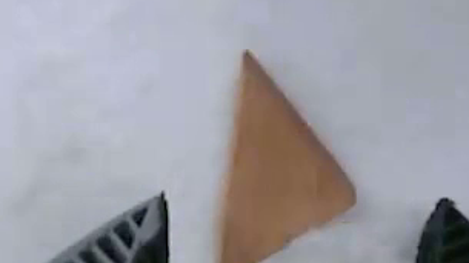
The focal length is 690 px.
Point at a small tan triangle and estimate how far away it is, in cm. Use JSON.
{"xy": [276, 171], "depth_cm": 13.3}
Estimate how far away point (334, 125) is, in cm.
12.9
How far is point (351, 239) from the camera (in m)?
0.136
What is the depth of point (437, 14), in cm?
11.9
